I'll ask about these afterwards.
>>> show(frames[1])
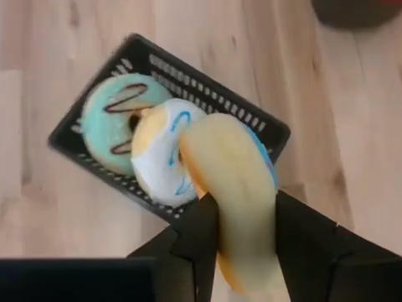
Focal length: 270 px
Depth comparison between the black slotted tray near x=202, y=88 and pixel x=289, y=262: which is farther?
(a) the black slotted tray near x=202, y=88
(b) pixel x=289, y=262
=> (a) the black slotted tray near x=202, y=88
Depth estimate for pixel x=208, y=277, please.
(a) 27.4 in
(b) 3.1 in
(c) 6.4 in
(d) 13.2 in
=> (b) 3.1 in
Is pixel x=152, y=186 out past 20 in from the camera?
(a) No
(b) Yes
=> (a) No
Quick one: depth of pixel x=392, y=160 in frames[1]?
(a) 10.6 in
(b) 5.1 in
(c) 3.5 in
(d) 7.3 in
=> (a) 10.6 in
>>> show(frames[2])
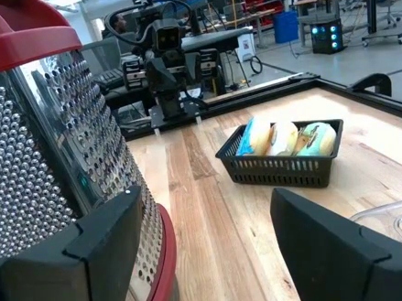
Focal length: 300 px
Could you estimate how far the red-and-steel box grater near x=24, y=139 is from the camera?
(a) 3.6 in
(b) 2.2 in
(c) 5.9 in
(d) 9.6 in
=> (c) 5.9 in
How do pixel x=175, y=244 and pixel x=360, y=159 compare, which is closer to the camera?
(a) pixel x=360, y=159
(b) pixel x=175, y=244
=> (b) pixel x=175, y=244
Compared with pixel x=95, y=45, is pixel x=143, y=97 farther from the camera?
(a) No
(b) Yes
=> (a) No
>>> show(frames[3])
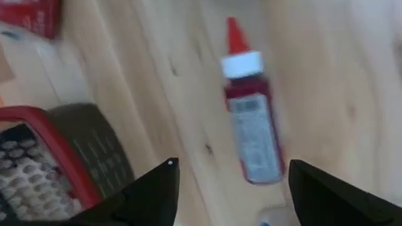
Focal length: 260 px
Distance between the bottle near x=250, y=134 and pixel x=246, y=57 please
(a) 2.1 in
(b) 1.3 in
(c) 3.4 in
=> (a) 2.1 in
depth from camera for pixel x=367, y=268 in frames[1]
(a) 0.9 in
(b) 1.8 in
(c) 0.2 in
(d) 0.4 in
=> (b) 1.8 in
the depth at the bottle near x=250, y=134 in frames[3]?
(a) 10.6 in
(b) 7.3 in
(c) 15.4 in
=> (b) 7.3 in
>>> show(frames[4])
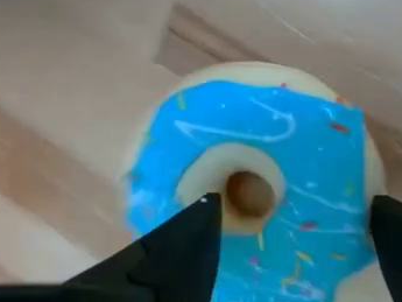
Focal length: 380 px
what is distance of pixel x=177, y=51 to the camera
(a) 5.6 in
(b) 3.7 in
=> (a) 5.6 in
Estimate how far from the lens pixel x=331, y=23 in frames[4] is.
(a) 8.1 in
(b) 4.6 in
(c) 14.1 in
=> (b) 4.6 in
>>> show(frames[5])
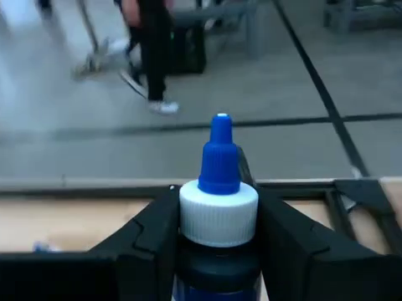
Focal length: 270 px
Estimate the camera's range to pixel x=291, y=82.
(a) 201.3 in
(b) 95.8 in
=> (b) 95.8 in
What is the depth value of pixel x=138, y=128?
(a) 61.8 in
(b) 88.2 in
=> (b) 88.2 in
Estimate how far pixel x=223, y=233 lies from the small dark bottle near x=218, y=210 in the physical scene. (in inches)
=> 0.3 in.
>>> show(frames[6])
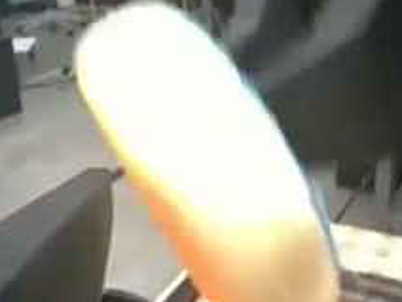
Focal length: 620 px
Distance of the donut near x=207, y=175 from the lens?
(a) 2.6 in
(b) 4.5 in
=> (b) 4.5 in
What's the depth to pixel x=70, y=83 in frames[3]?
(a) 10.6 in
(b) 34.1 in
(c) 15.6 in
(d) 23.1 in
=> (a) 10.6 in
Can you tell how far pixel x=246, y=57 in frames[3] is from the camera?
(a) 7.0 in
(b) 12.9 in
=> (a) 7.0 in
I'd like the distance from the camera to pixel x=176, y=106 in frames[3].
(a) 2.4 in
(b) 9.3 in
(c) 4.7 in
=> (b) 9.3 in
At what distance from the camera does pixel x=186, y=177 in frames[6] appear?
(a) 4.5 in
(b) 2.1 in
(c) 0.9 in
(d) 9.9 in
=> (a) 4.5 in
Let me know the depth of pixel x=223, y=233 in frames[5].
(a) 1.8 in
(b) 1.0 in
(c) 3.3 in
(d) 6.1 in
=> (c) 3.3 in
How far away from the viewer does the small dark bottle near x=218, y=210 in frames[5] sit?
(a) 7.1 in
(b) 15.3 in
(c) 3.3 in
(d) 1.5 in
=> (c) 3.3 in
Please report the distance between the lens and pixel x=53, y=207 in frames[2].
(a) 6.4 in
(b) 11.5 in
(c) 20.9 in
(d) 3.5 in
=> (a) 6.4 in
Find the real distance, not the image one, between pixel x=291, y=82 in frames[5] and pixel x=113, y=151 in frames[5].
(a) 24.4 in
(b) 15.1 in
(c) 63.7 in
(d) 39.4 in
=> (c) 63.7 in
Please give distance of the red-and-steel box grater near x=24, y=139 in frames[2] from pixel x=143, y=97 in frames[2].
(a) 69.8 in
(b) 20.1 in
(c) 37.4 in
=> (c) 37.4 in
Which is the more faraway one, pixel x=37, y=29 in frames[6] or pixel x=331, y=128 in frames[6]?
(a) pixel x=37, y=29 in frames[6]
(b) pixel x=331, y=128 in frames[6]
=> (a) pixel x=37, y=29 in frames[6]
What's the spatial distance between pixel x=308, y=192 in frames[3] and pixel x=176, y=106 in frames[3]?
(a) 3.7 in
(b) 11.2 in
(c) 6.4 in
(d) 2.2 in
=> (c) 6.4 in
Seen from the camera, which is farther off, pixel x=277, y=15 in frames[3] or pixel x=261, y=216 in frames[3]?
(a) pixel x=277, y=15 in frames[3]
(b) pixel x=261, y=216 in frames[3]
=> (b) pixel x=261, y=216 in frames[3]
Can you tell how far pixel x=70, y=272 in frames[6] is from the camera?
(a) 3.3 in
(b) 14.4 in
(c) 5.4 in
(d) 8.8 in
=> (a) 3.3 in
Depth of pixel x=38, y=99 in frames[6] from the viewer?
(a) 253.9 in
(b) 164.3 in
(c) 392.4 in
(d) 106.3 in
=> (b) 164.3 in
